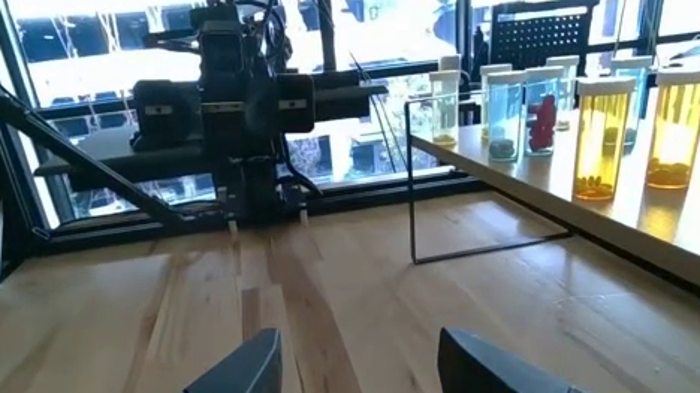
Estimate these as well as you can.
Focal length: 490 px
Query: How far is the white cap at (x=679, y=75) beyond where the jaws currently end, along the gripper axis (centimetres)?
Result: That'd be 16.8 cm.
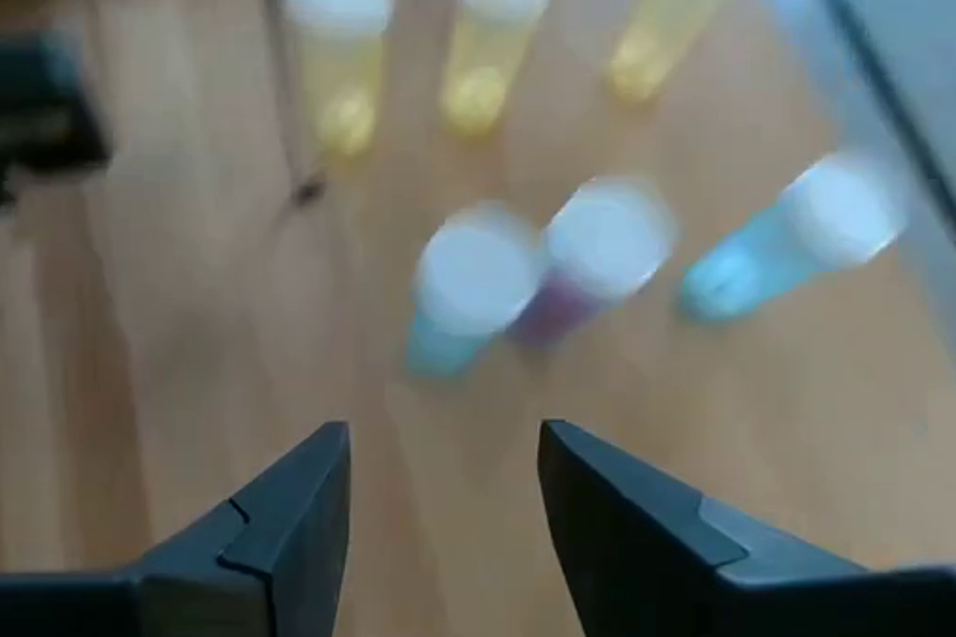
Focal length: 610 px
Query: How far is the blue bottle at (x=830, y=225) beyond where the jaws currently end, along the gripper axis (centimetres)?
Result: That'd be 5.3 cm.
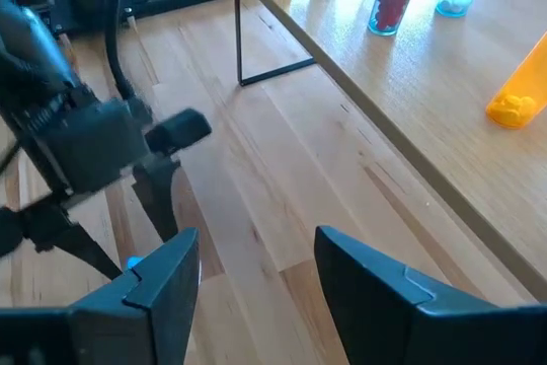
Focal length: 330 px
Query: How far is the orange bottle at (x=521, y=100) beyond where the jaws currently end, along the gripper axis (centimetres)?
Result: That'd be 8.8 cm.
